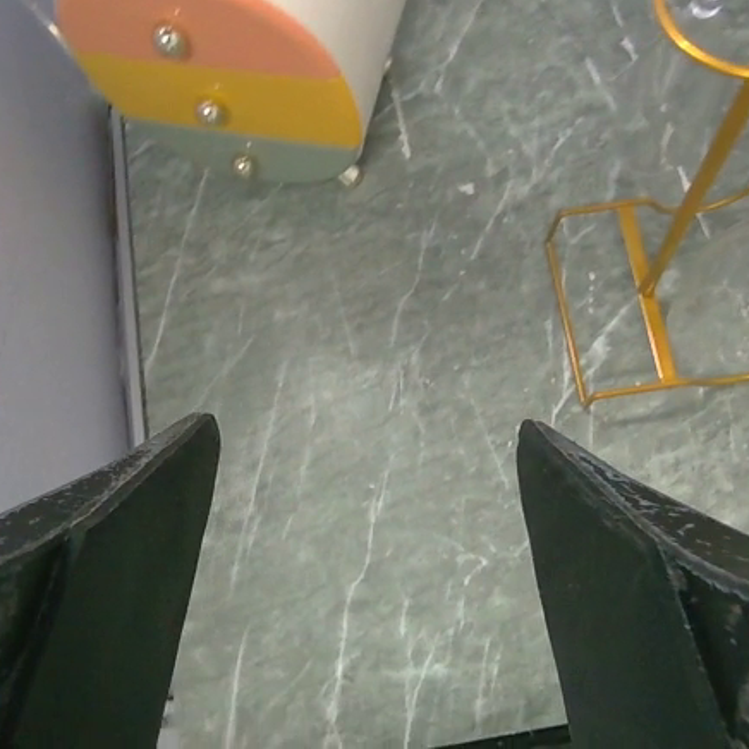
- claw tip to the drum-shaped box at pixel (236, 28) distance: 36.6 cm
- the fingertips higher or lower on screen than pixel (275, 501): higher
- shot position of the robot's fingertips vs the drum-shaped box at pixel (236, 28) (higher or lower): lower
